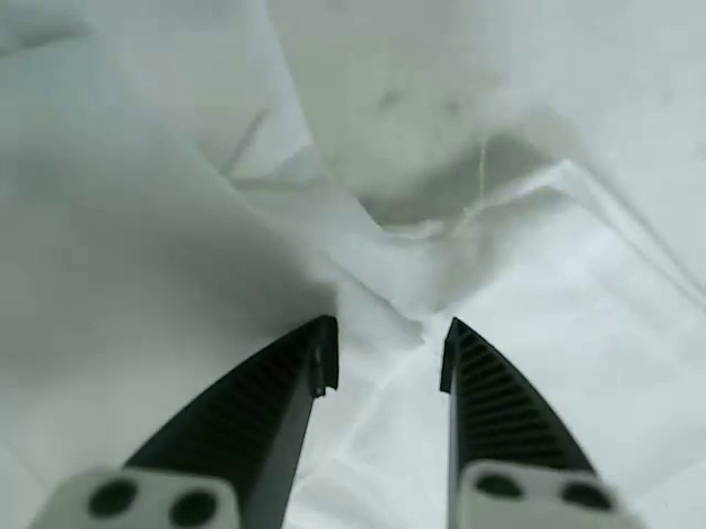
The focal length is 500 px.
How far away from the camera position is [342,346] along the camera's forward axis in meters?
0.144

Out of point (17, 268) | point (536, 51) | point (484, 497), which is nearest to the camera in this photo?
point (484, 497)

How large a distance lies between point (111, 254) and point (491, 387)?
0.335 feet

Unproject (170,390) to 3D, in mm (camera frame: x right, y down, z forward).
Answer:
(-58, 38, 150)

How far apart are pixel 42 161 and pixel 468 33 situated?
0.107 metres

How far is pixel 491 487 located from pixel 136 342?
110 millimetres

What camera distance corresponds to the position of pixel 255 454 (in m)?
0.086

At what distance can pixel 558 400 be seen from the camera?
15.1 cm

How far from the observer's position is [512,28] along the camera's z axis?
0.368 ft

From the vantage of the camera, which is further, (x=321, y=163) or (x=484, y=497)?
(x=321, y=163)

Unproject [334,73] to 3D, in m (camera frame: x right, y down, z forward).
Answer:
(-0.007, -0.044, 0.115)

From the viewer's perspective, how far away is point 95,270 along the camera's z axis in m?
0.135

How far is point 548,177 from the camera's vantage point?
0.410ft

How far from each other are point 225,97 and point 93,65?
0.031 meters

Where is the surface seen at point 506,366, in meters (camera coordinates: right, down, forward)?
(0.032, 0.023, 0.111)

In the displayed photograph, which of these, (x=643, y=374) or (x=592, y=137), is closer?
(x=592, y=137)

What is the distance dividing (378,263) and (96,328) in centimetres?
8.2

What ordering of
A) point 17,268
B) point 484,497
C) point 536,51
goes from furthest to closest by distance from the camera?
point 17,268, point 536,51, point 484,497

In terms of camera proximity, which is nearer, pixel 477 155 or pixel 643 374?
pixel 477 155

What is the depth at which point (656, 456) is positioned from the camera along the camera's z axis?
16.0 centimetres

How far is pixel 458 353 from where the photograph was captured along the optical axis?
118mm

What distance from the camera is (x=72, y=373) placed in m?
0.147

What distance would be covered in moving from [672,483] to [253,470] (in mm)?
151
